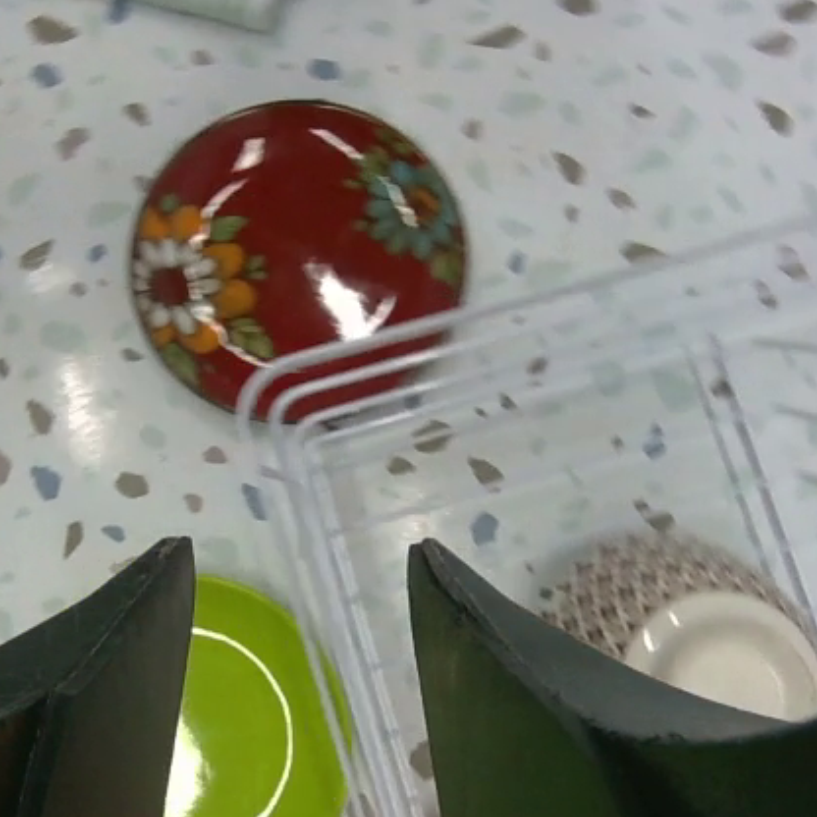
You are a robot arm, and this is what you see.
From the dish rack near 717,393, in which camera directions and by how much does the red plate near 299,226 lie? Left/right, up/down, forward/back please. [cm] Use signs: + is right and down and forward. Format: JSON
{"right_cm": -20.1, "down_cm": -8.2, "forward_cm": 0.9}

From what you can see, is the red plate near 299,226 too wide to fit between fingers opened to 36 cm? Format: JSON
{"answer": false}

